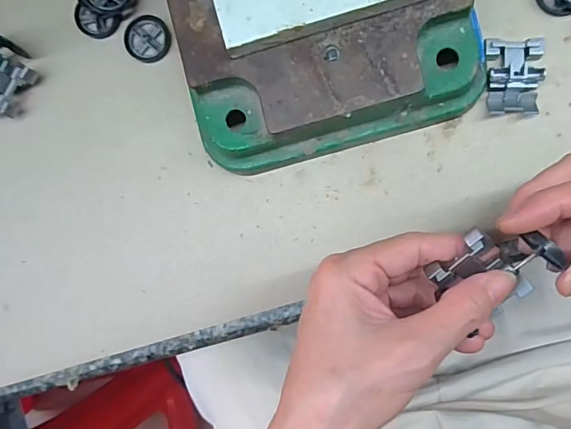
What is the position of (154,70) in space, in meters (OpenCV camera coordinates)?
(-0.080, -0.088, 0.299)

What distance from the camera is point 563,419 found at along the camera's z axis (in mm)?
351

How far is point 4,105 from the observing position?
299 mm

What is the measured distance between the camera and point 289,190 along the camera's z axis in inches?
10.94

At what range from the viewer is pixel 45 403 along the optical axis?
3.419 ft

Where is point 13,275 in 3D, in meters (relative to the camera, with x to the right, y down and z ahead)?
(-0.168, 0.039, 0.301)

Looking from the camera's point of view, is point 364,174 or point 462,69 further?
point 364,174

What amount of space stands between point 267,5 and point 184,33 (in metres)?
0.048

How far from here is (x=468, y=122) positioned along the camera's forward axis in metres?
0.264

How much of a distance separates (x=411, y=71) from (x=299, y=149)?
74mm

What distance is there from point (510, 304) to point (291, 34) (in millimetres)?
347

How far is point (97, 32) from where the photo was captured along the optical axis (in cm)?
30.5

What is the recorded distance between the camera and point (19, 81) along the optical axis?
0.977 ft

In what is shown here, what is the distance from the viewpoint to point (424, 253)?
205mm

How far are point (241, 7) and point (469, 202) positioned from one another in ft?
0.523

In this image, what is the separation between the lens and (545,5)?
263mm

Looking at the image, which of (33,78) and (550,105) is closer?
(550,105)

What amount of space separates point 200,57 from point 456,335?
0.617 feet

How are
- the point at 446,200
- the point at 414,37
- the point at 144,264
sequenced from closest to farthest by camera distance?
the point at 414,37, the point at 446,200, the point at 144,264

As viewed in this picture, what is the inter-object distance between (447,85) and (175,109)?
6.39 inches

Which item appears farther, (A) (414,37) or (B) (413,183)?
(B) (413,183)

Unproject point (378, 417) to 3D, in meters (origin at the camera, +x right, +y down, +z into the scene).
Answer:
(0.039, 0.084, 0.181)

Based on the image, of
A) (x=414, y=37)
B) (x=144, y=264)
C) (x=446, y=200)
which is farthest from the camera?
(x=144, y=264)
